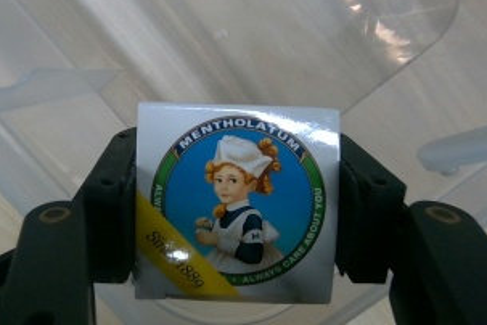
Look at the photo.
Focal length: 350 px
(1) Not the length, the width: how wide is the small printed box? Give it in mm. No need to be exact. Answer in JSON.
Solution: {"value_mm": 47}
